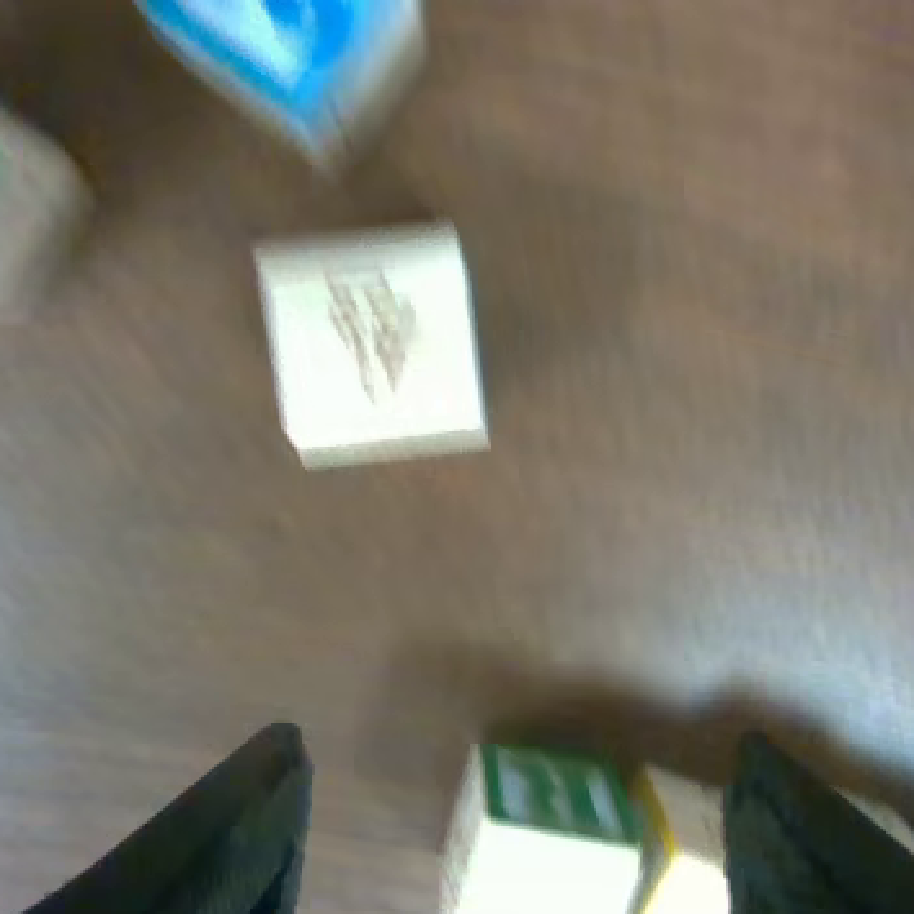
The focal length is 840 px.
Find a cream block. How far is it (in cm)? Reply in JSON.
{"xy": [370, 347], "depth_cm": 12.7}
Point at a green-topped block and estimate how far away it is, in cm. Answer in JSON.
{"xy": [546, 824], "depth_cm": 15.0}
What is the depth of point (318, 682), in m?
0.17
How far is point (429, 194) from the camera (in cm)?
15.4
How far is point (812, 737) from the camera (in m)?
0.18
